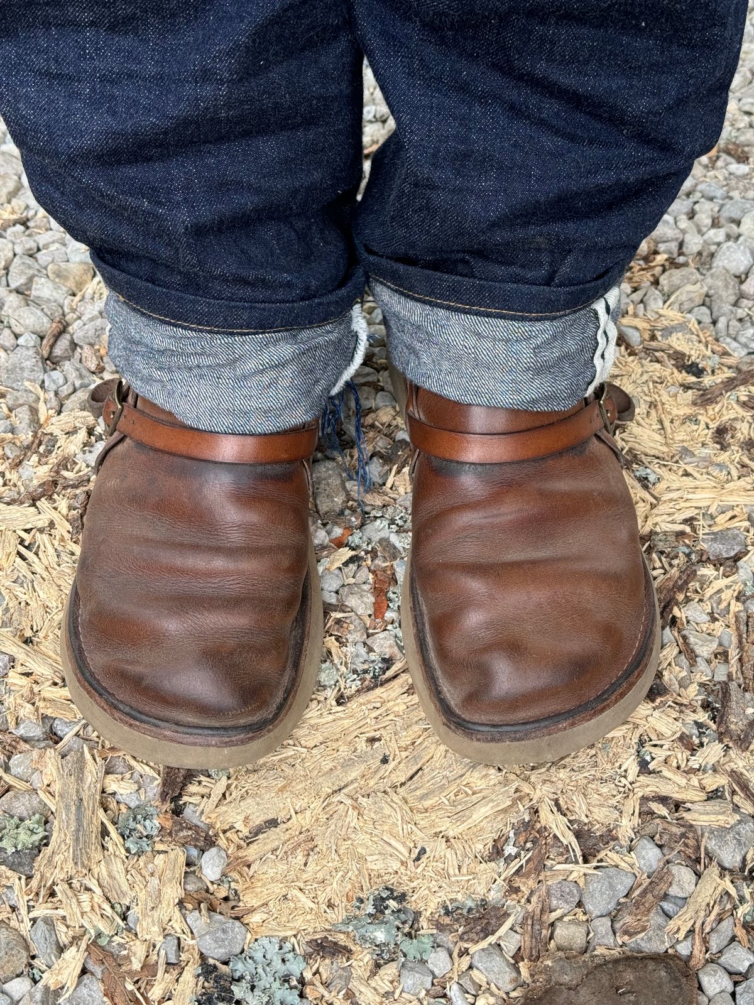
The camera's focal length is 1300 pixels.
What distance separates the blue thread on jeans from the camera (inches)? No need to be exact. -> 29in
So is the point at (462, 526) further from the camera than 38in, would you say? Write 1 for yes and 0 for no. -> 0
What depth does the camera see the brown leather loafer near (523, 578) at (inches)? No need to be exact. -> 24in
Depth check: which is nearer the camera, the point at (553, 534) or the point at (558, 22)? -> the point at (558, 22)
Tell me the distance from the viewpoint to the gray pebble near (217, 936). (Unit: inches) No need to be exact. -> 23in
